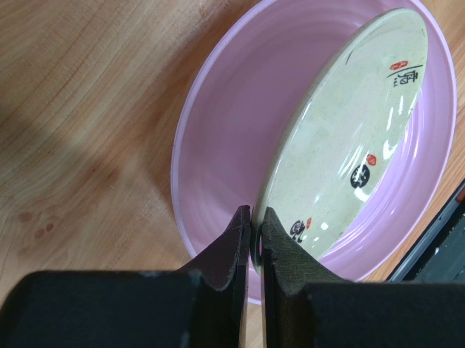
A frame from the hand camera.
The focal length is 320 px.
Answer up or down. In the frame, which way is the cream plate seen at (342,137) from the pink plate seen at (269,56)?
Down
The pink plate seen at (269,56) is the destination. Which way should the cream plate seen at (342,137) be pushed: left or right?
Left
